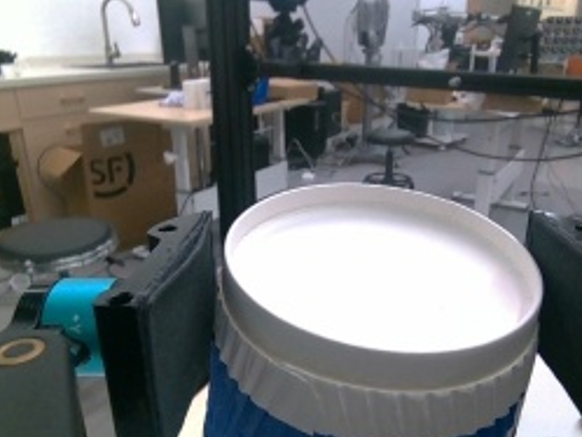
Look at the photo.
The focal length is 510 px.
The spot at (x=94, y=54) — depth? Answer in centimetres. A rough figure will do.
~325 cm

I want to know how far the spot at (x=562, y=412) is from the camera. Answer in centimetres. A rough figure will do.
~20 cm

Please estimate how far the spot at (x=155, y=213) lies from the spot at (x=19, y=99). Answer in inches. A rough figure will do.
~32 in

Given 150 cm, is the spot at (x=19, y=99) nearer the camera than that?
No

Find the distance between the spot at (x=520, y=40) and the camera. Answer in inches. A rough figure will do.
~108 in

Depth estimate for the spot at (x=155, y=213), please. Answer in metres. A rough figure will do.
~2.68 m

